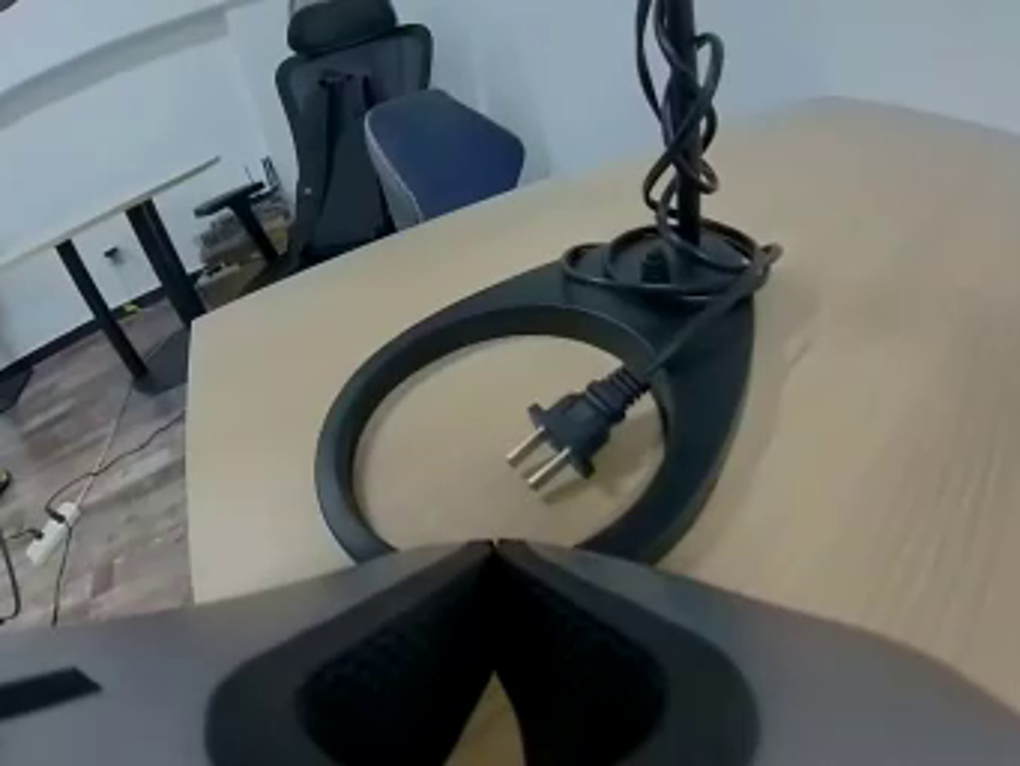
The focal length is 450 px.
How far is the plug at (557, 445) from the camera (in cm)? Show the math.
True size ≈ 4.3 cm
Edges: (530, 486), (603, 377)
Size in pixels = √((603 - 530)² + (486 - 377)²) = 131 px
Distance from the camera = focal length × true size / size in pixels = 450 × 4.3 / 131 = 14.8 cm
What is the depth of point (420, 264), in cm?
30.5
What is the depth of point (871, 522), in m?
0.11
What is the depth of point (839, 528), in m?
0.11
